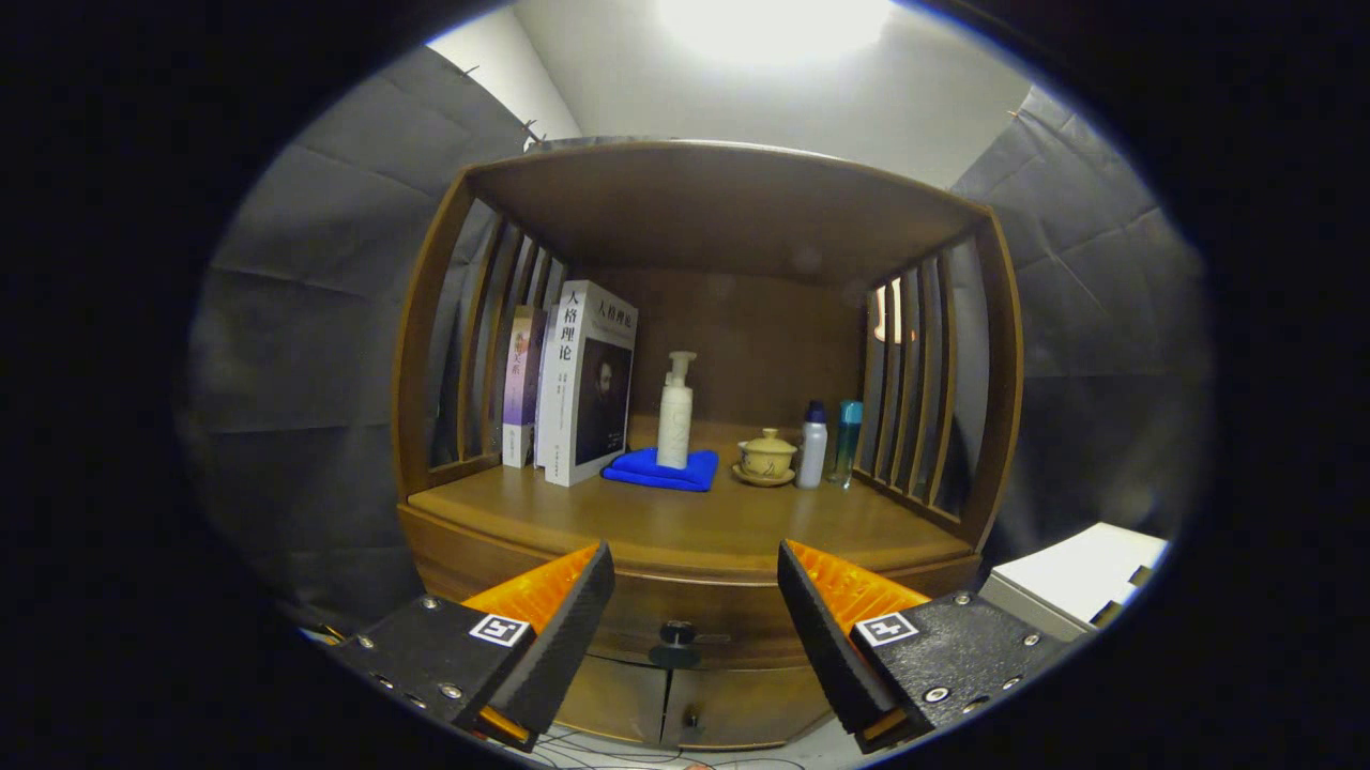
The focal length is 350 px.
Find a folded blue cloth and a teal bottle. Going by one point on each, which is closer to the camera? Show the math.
Folded blue cloth: pixel (656, 472), depth ≈ 42.8 cm
Teal bottle: pixel (845, 439), depth ≈ 47.6 cm
Comparison: 42.8 < 47.6
Closer: folded blue cloth
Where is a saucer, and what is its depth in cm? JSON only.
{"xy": [766, 481], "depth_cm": 44.5}
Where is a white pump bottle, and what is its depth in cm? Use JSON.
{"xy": [675, 415], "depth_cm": 46.6}
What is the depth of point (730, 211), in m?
0.34
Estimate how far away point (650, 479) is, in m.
0.42
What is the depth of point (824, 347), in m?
0.56
